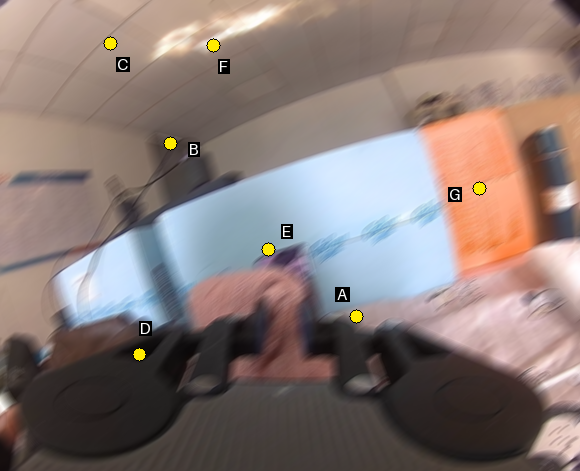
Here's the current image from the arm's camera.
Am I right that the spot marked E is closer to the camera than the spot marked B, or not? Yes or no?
yes
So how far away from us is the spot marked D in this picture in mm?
71 millimeters
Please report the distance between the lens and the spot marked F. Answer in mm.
1943 millimeters
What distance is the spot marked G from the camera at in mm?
395 millimeters
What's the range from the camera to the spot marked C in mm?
1340 millimeters
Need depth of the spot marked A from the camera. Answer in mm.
385 millimeters
